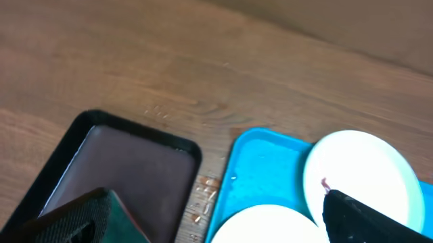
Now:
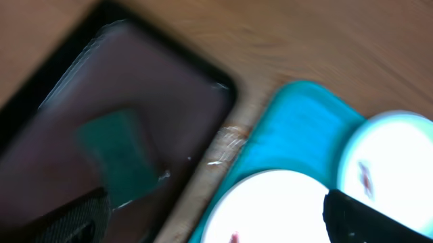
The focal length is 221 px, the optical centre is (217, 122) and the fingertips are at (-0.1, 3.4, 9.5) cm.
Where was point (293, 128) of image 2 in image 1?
[255, 169]
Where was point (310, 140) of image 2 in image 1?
[272, 174]
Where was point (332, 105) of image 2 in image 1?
[281, 141]
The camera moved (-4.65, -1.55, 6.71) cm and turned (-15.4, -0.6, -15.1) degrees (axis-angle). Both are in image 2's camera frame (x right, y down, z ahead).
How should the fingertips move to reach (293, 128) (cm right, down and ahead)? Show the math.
Match in image 1: (255, 169)
Lens distortion: small
Without the rotation = (255, 169) rotated by (15.4, 0.6, 15.1) degrees = (251, 118)
Disparity in x = 251 − 293 = -42 px
Pixels from centre = 251 − 217 = 34 px
Depth = (focal length × move right − pixels from centre × move ahead) / disparity = (221 × (-4.65) − 34 × 6.71) / (-42) = (-1027.65 − 228.14) / (-42) = -1255.79 / (-42) = 29.9 cm
Right of the camera ≈ 10.5 cm
Down from the camera ≈ 0.9 cm
From the fingertips = (right, down, depth) − fingertips = (10.5, 0.9, 29.9) − (-0.1, 3.4, 9.5) = (10.6, -2.5, 20.4) cm
Would the fingertips close on that exact spot? no
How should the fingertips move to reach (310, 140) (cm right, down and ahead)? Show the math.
Match in image 1: (272, 174)
Lens distortion: small
Without the rotation = (272, 174) rotated by (15.4, 0.6, 15.1) degrees = (265, 127)
Disparity in x = 265 − 310 = -45 px
Pixels from centre = 265 − 217 = 48 px
Depth = (focal length × move right − pixels from centre × move ahead) / disparity = (221 × (-4.65) − 48 × 6.71) / (-45) = (-1027.65 − 322.08) / (-45) = -1349.73 / (-45) = 30.0 cm
Right of the camera = (x − centre x) × depth / focal length = (310 − 217) × 30.0 / 221 = 12.6 cm
Down from the camera = (y − centre y) × depth / focal length = (140 − 122) × 30.0 / 221 = 2.4 cm
From the fingertips = (right, down, depth) − fingertips = (12.6, 2.4, 30.0) − (-0.1, 3.4, 9.5) = (12.7, -1.0, 20.5) cm
Would the fingertips close on that exact spot? no
